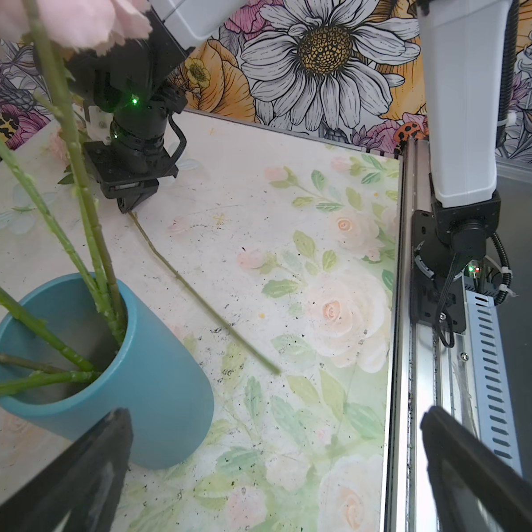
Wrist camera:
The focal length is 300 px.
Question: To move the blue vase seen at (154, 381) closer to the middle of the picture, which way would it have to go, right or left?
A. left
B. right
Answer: B.

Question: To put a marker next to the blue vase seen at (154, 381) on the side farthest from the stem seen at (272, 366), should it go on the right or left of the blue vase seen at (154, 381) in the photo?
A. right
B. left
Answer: B.

